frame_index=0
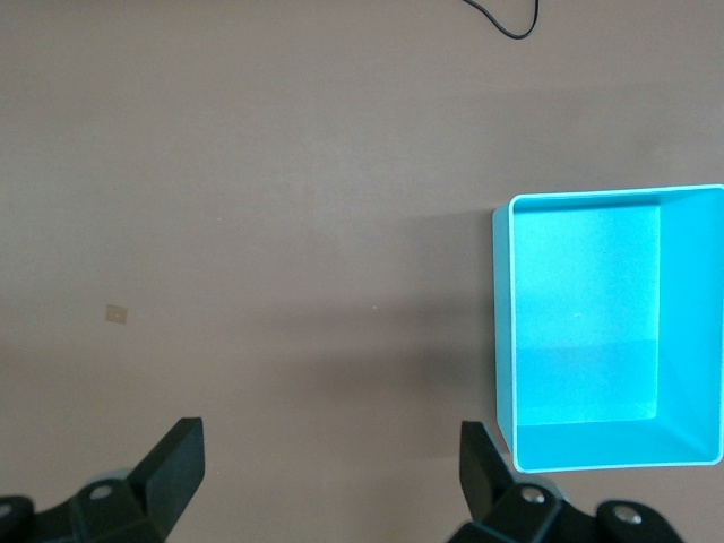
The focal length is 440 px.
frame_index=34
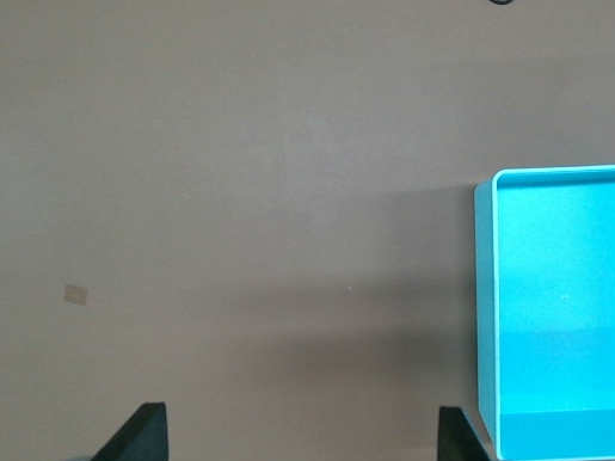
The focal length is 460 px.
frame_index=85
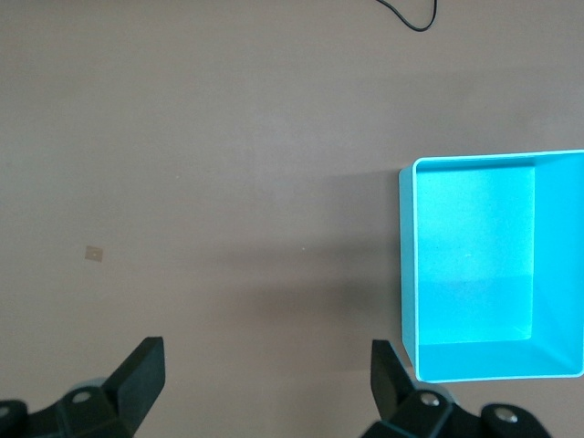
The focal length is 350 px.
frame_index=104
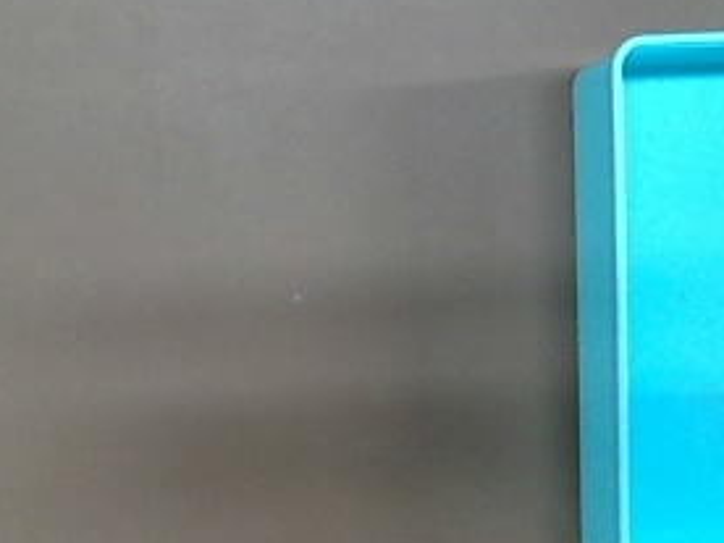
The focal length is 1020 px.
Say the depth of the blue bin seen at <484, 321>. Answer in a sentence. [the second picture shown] From where the picture was taken, the blue bin seen at <484, 321> is about 0.531 m away.
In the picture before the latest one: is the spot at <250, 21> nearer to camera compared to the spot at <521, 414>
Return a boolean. false
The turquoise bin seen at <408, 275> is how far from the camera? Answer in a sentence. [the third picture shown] The z-distance from the camera to the turquoise bin seen at <408, 275> is 0.541 m.
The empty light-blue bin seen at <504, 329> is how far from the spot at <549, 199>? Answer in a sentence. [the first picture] The distance from the spot at <549, 199> to the empty light-blue bin seen at <504, 329> is 0.161 m.
